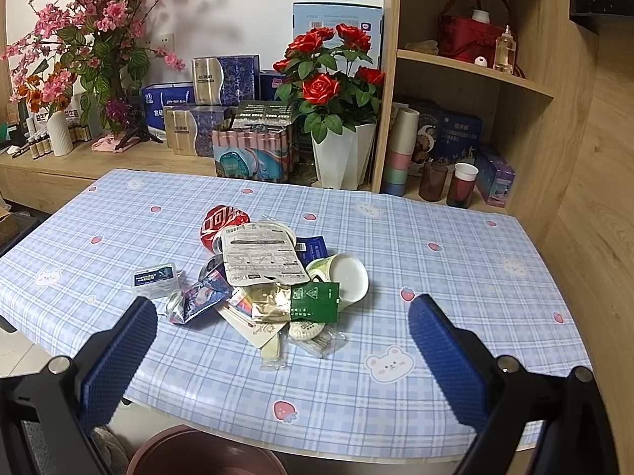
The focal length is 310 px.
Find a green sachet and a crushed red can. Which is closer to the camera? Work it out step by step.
Green sachet: at (313, 302), depth ≈ 39.2 cm
Crushed red can: at (223, 215), depth ≈ 58.6 cm
Comparison: 39.2 < 58.6
Closer to the camera: green sachet
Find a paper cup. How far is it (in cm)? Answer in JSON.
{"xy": [341, 268], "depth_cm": 43.1}
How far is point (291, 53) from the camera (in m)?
0.661
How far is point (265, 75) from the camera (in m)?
0.930
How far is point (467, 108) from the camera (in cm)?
86.4
